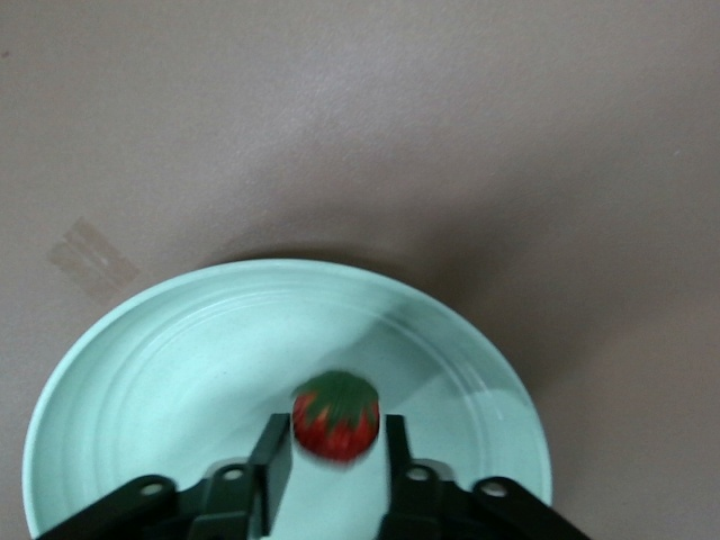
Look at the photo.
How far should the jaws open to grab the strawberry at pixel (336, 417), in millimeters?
30
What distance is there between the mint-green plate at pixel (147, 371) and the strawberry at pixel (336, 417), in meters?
0.080
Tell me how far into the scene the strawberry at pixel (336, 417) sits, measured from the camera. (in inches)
5.7
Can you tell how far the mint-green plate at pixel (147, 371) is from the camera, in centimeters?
16.9
